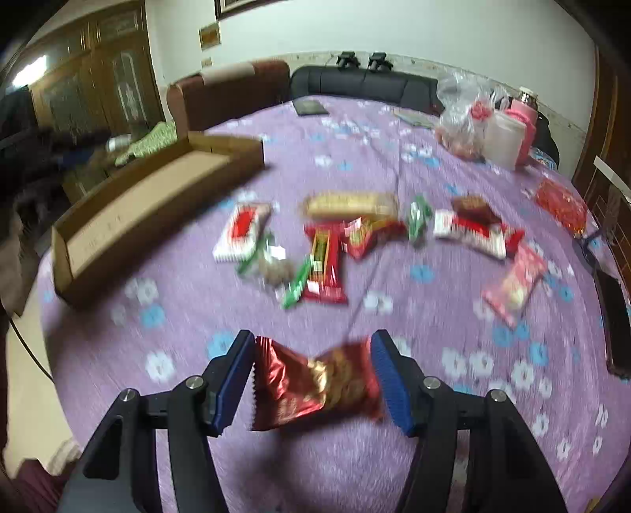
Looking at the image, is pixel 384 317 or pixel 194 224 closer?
pixel 384 317

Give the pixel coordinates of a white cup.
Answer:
(503, 138)

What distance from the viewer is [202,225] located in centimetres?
23.3

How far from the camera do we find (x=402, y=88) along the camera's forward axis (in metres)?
1.059

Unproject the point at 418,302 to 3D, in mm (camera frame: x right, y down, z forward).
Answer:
(78, 22, 163)

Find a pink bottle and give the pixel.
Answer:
[525, 115]

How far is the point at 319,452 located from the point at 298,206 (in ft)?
0.711

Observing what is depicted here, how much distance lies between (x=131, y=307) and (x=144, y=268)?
4.6cm

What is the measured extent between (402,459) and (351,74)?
5.668ft

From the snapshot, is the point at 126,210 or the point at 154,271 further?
the point at 126,210

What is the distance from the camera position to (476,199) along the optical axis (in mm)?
205

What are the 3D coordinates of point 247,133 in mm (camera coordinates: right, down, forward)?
(-128, -279, 419)

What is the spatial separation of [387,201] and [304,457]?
0.202 metres

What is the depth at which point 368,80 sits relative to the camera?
1113mm

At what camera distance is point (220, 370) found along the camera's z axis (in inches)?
3.17

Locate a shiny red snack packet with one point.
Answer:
(316,387)

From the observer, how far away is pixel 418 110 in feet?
3.502

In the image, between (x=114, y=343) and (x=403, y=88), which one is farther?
(x=403, y=88)

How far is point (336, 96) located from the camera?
1.274m

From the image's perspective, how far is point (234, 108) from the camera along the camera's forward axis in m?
1.253
